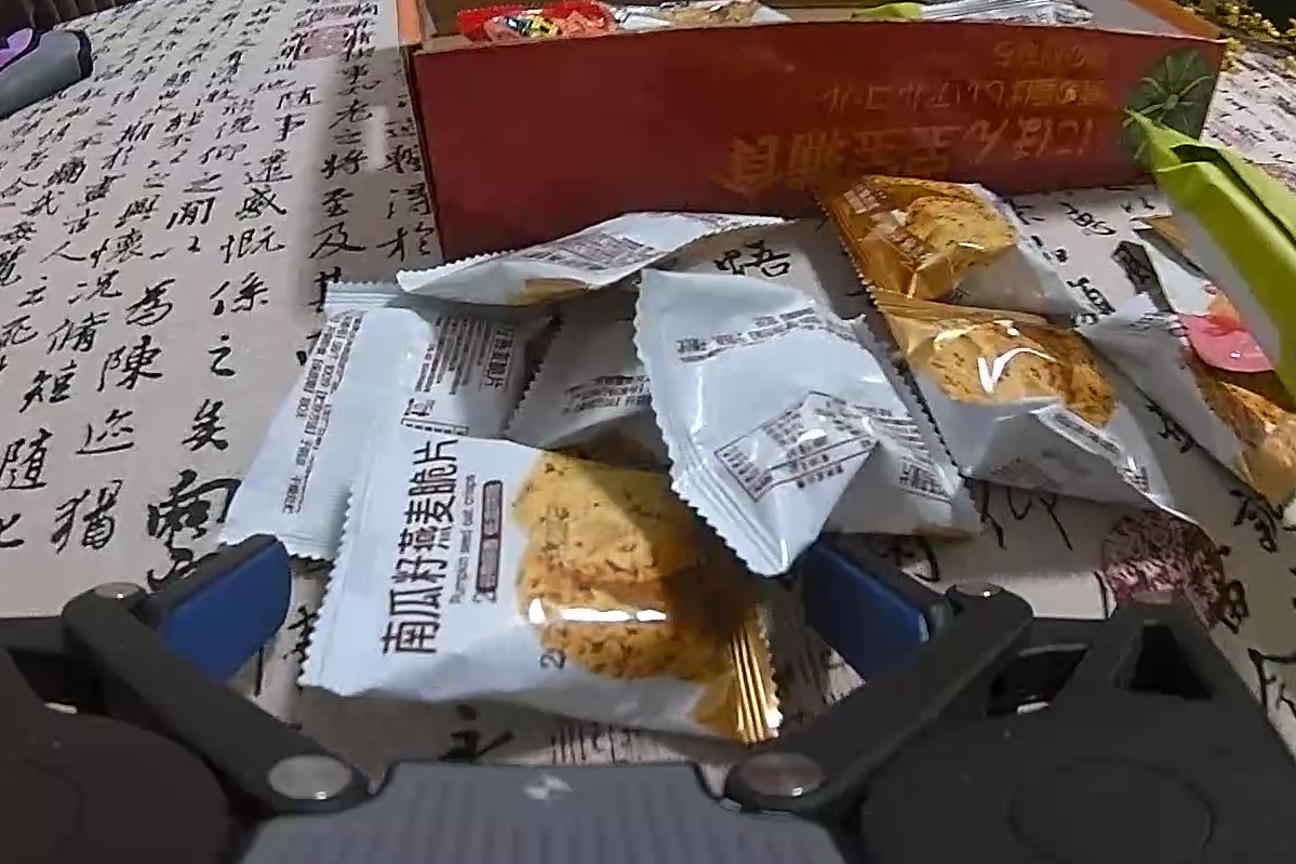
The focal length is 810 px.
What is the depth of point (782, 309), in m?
0.165
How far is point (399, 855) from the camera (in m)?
0.050
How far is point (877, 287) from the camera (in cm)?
20.6
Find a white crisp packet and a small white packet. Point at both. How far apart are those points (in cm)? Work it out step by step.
White crisp packet: pixel (786, 425), depth: about 14.2 cm
Small white packet: pixel (498, 571), depth: about 13.2 cm
Offset across the image: about 5.6 cm
Depth offset = 14.2 - 13.2 = 1.0 cm
Distance = sqrt(offset across the image^2 + depth offset^2) = sqrt(5.6^2 + 1.0^2) = 5.7 cm
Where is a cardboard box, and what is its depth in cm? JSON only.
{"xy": [558, 137], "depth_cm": 22.1}
